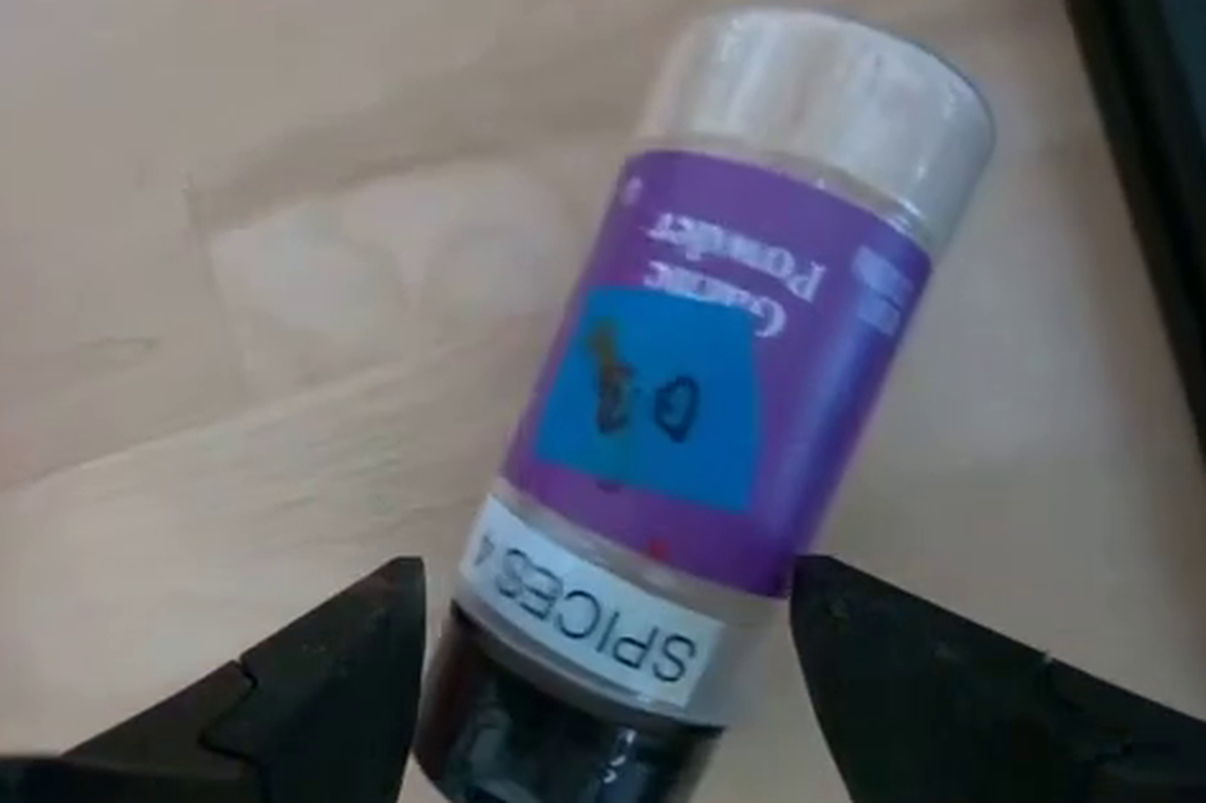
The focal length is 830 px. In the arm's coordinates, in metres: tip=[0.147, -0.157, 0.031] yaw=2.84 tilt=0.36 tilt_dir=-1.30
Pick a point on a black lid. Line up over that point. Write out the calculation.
Black lid: pixel (569, 771)
Going straight down, the gripper lands at: (606, 589)
Gap right in the picture ≈ -0.003 m
Gap up in the picture ≈ -0.022 m
Picture right, in the arm's axes = (cos(yaw), sin(yaw)) = (cos(2.84), sin(2.84)) = (-0.955, 0.297)
Picture up, in the arm's axes = (-sin(yaw), cos(yaw)) = (-0.297, -0.955)
Move = gap right × picture right + gap up × picture up = -0.003 × (-0.955, 0.297) + (-0.022) × (-0.297, -0.955) = (0.009, 0.020) m
Goal = tip + move = (0.147, -0.157) + (0.009, 0.020) = (0.156, -0.137) m
Distance to move = √(0.009² + 0.020²) = 0.022 m
Lined up to begin with (within 0.02 m)? 0.022 ≥ 0.02, so no
